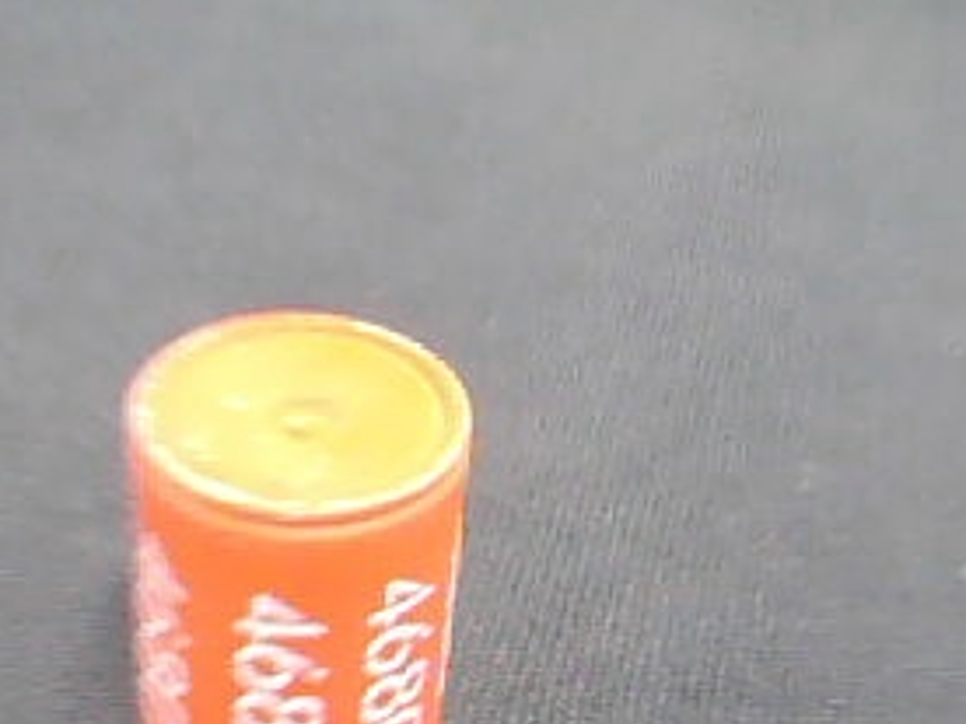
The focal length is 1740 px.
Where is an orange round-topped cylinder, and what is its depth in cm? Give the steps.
Location: (299, 442)
Edges: (134, 612), (449, 612)
Span in the image = 449 - 134 = 315 px
True span ≈ 4.1 cm
Depth = focal length * true span / span in the image = 1740 * 4.1 / 315 = 22.6 cm
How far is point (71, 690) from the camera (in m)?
0.279
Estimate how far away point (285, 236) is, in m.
0.395
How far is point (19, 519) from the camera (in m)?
0.311
